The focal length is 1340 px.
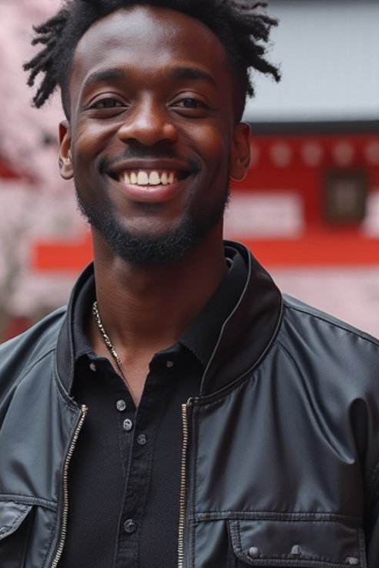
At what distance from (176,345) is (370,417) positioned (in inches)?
10.7

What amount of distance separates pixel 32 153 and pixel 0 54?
3.75 feet

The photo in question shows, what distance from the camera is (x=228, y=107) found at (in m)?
1.76

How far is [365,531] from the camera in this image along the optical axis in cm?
161

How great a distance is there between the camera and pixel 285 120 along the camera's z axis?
8698 mm

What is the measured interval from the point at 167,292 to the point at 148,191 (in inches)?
5.8

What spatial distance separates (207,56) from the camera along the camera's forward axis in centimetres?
174

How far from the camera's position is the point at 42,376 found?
1859 mm

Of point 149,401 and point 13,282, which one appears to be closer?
point 149,401

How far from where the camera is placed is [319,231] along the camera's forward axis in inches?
388

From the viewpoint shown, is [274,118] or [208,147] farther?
[274,118]

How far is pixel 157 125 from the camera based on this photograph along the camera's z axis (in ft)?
5.52

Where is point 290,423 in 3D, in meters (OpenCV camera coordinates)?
(0.13, 0.17, 1.66)

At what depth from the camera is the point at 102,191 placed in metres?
1.74

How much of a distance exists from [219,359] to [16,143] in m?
7.87

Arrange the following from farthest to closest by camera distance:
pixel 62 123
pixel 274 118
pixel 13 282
1. pixel 13 282
2. pixel 274 118
3. pixel 62 123

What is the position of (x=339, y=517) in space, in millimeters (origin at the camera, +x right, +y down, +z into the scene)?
(177, 276, 1582)

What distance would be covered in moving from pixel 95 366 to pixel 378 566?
464mm

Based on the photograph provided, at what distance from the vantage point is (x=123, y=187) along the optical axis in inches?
67.8

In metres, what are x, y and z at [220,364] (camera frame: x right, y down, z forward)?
(0.04, 0.10, 1.70)

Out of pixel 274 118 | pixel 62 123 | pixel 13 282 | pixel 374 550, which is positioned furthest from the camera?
pixel 13 282

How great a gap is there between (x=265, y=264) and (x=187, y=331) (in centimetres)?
797

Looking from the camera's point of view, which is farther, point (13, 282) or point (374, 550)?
point (13, 282)
